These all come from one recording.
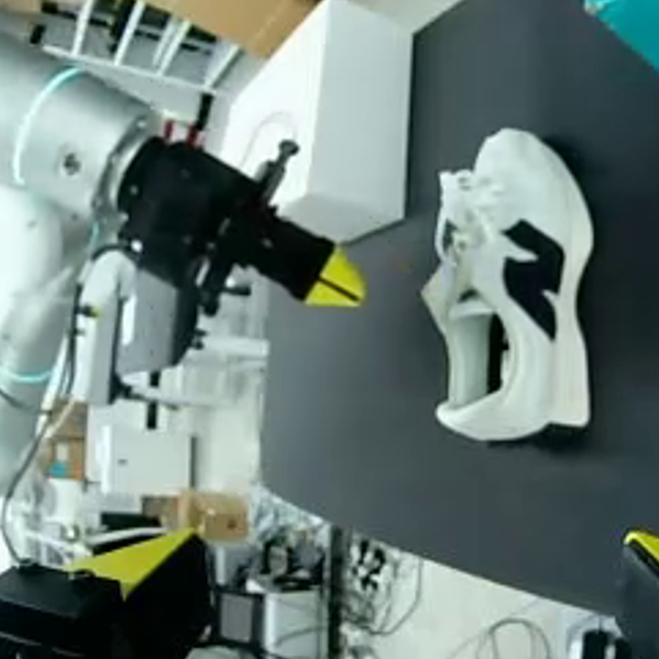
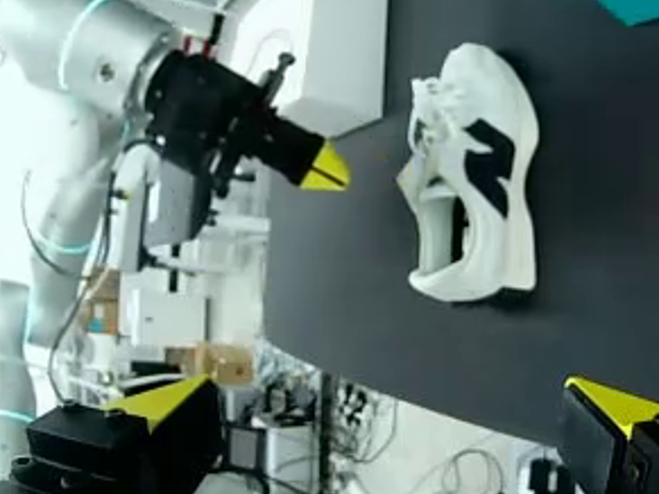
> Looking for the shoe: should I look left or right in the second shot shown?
Right.
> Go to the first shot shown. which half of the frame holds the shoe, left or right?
Right.
